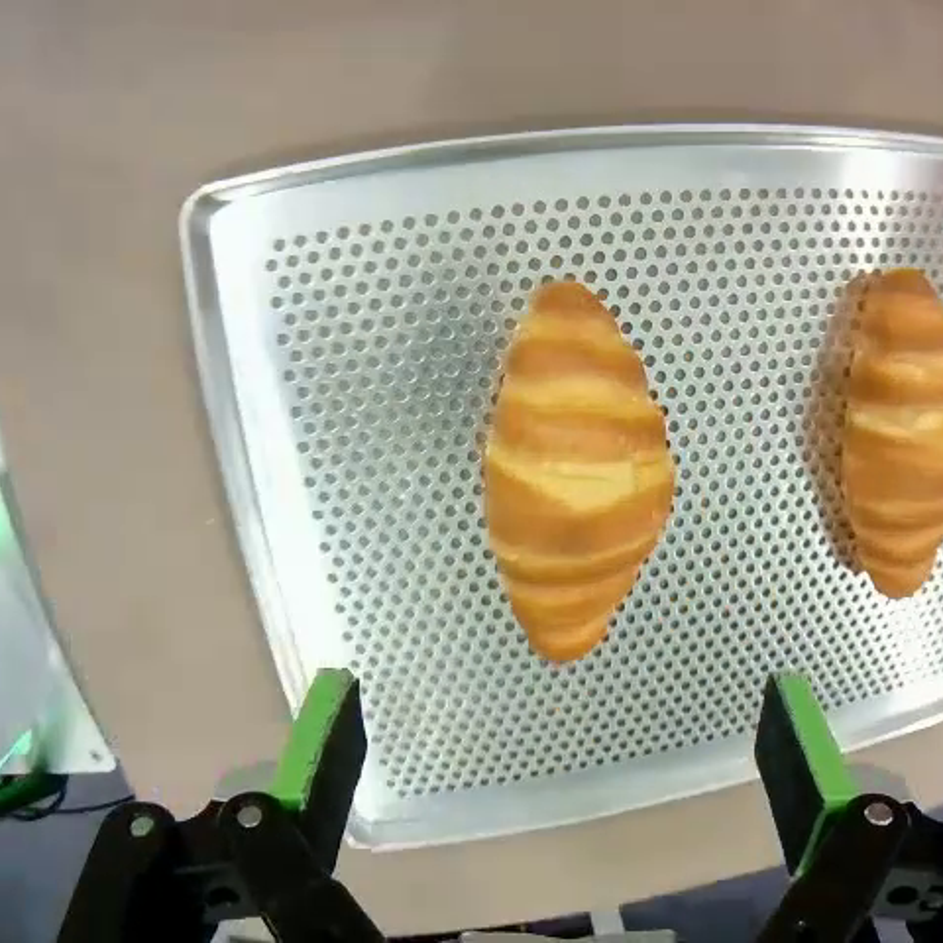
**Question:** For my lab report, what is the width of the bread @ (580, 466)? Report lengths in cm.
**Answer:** 6.7

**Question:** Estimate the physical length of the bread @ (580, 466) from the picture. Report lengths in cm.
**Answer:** 14.0

